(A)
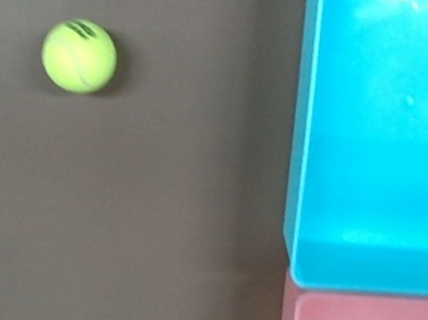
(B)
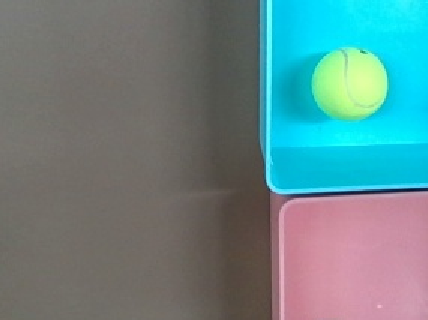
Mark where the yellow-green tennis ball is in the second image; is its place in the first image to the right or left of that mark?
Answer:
Left
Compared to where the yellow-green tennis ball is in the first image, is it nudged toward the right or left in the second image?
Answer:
Right
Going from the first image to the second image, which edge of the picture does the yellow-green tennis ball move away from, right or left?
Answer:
Left
